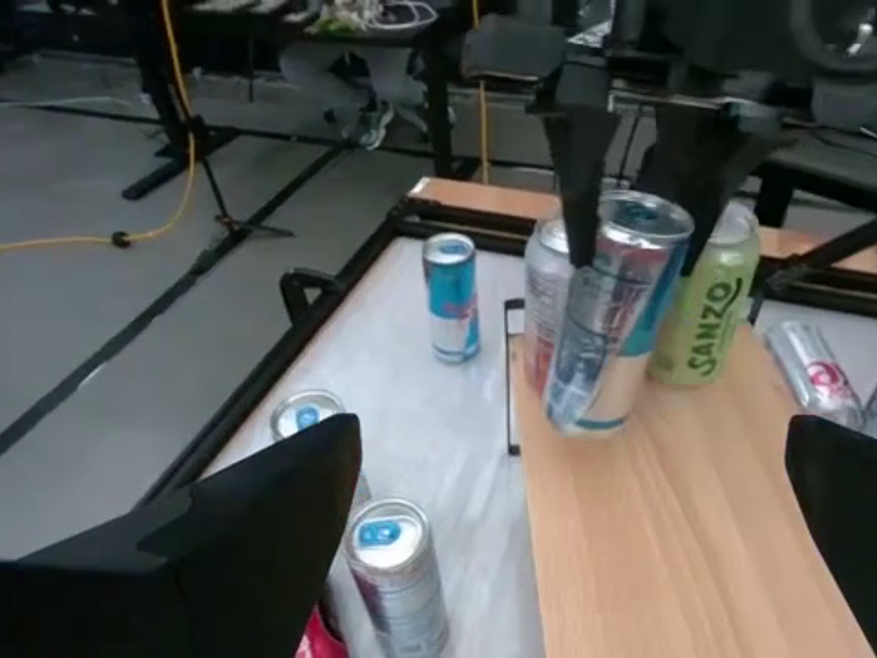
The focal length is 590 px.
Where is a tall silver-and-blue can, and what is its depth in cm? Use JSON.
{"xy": [622, 289], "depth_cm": 28.6}
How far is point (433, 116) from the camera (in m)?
2.344
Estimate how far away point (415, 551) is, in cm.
34.8
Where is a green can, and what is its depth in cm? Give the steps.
Location: (706, 313)
Edges: (682, 383), (743, 206)
Size in pixels = sqrt((743 - 682)**2 + (383 - 206)**2) = 187 px
Actual size ~ 12.4 cm
Distance from the camera = focal length * actual size / size in pixels = 590 * 12.4 / 187 = 39.1 cm
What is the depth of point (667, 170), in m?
0.318
